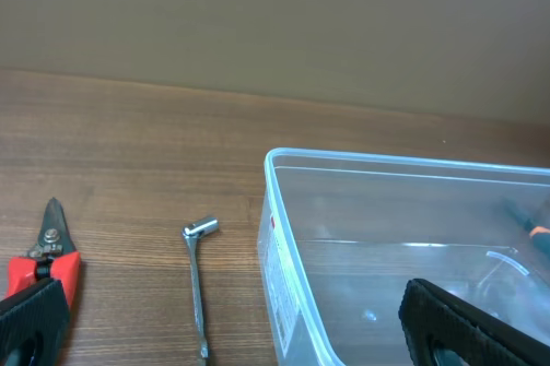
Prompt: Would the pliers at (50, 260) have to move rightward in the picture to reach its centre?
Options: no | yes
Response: yes

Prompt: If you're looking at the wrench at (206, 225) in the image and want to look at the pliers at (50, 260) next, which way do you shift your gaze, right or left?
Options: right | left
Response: left

